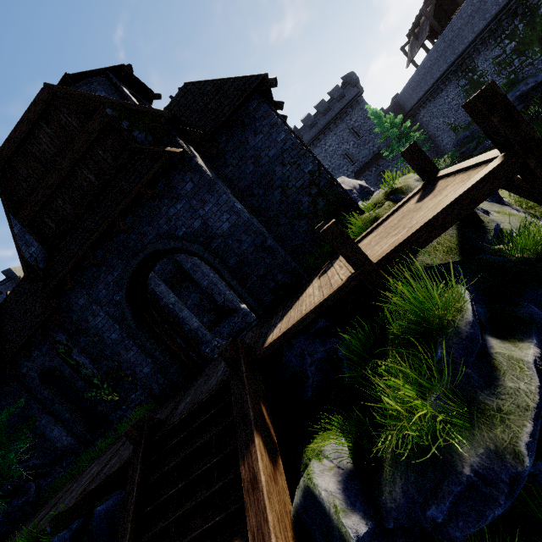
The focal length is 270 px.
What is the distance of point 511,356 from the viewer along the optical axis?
309 centimetres

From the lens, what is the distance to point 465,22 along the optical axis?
23.0 meters

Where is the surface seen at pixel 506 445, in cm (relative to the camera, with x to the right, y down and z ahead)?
(221, 163, 254)

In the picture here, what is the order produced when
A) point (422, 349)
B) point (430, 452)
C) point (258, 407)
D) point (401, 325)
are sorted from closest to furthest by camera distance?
point (430, 452) → point (422, 349) → point (401, 325) → point (258, 407)

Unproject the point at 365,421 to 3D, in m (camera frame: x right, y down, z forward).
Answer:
(1.21, 1.92, 3.47)

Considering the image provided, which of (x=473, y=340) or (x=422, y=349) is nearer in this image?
(x=473, y=340)

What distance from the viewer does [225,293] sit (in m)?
16.8

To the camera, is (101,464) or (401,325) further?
(101,464)

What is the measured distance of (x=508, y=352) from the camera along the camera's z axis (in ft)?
10.3

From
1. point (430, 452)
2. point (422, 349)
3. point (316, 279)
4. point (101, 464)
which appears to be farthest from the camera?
point (101, 464)

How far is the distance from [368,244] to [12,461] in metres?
14.8

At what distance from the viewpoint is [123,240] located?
8094 mm

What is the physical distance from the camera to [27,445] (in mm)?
12758

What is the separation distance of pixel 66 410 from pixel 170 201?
12446 millimetres

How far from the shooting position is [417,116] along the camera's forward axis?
127ft

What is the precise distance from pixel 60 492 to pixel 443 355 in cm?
1390

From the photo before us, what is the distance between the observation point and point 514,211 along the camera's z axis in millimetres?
9234

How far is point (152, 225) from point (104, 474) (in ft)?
21.4

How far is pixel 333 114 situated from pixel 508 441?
1707 inches

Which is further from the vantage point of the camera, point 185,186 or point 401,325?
point 185,186

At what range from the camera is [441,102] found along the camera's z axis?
3278 cm

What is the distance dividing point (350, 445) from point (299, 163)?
892 centimetres

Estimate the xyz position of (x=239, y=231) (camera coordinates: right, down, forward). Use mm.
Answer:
(-885, -1098, 7555)
